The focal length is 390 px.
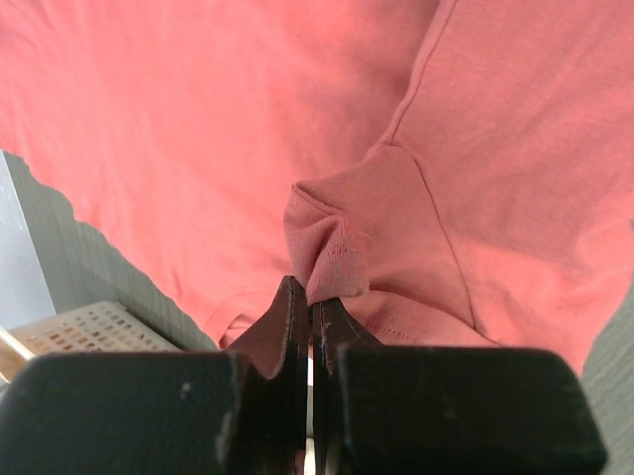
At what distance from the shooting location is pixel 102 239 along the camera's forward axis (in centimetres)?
39.7

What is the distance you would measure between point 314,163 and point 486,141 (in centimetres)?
9.4

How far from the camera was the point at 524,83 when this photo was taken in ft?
0.487

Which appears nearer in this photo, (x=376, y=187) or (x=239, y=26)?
(x=376, y=187)

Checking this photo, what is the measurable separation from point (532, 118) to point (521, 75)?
17 mm

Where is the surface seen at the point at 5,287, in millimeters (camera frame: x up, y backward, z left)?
(-61, -491, 399)

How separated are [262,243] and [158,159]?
0.341 ft

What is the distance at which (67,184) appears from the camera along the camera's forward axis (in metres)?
0.374

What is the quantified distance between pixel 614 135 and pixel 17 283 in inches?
24.62

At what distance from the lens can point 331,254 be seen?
0.136 metres

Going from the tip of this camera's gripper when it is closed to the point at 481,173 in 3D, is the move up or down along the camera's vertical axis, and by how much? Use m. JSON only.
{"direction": "up", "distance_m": 0.047}

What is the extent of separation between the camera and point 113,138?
304mm

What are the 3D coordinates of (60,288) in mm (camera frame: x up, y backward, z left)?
(-65, -515, 344)

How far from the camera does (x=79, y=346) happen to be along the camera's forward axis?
364 millimetres

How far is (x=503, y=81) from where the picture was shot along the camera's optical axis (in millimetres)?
151

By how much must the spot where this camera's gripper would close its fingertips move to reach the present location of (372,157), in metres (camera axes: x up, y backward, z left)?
(0.055, -0.023, -0.028)

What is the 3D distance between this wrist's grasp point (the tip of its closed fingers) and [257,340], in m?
0.065

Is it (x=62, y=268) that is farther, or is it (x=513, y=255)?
(x=62, y=268)

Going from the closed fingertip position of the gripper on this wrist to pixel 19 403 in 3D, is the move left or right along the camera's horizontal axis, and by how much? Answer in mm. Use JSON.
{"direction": "left", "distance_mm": 21}

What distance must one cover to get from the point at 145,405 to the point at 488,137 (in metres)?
0.165

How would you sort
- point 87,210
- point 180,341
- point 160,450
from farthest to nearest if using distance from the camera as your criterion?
point 180,341, point 87,210, point 160,450

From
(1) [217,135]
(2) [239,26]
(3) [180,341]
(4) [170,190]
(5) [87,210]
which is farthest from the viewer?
(3) [180,341]

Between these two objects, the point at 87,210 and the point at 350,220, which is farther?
the point at 87,210

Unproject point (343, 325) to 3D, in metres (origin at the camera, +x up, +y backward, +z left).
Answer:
(-0.021, -0.096, -0.006)

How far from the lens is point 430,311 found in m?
0.189

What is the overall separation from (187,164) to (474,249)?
19.9cm

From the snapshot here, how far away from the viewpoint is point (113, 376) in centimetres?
3.3
